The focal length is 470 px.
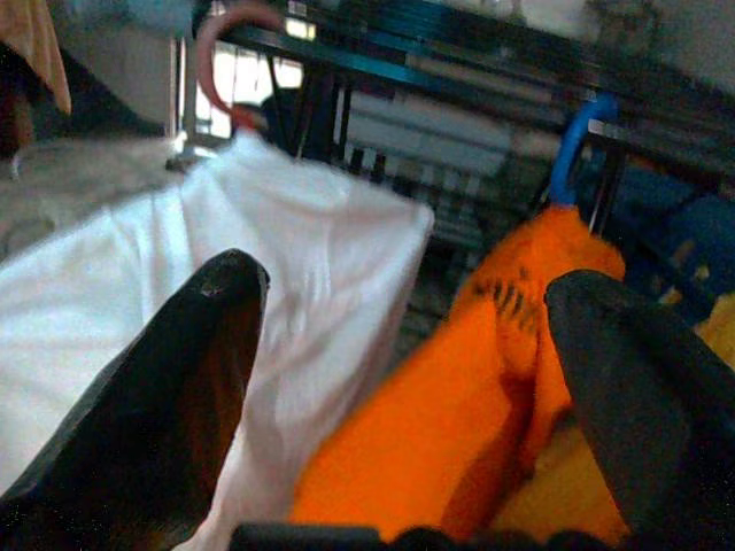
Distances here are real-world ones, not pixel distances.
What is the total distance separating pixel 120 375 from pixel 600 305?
3.05 inches

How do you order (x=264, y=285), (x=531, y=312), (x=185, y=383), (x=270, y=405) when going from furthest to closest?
1. (x=270, y=405)
2. (x=531, y=312)
3. (x=264, y=285)
4. (x=185, y=383)

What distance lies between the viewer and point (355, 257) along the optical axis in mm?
354

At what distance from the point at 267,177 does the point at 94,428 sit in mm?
247

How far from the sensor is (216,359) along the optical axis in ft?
0.234

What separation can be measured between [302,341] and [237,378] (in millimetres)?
266

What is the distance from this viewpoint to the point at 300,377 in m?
0.356

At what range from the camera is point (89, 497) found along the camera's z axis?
0.054m

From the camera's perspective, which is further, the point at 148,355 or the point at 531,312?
the point at 531,312

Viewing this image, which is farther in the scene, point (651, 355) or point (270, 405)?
point (270, 405)

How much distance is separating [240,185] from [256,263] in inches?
7.74

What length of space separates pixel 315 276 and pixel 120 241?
0.131 metres

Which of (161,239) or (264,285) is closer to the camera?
(264,285)

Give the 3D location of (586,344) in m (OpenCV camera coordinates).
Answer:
(0.041, 0.014, 0.085)

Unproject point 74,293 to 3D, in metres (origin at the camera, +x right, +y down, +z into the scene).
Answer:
(-0.150, 0.012, 0.238)

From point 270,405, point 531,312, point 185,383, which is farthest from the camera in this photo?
point 270,405

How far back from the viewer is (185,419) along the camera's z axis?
0.064 metres

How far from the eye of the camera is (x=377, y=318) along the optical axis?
383 mm

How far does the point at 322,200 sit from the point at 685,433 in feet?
0.903

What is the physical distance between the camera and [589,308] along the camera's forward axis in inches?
3.33

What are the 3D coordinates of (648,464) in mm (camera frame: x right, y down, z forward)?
(42, 29, 69)

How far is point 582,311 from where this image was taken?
0.087 meters

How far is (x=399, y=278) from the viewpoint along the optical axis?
1.255 feet
